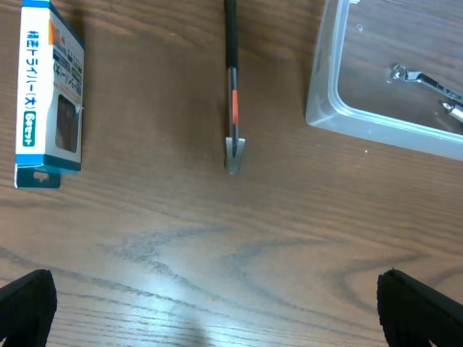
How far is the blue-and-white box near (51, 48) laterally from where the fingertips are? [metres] Left by 0.139 metres.
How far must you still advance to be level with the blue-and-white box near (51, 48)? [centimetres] About 19.1 centimetres.
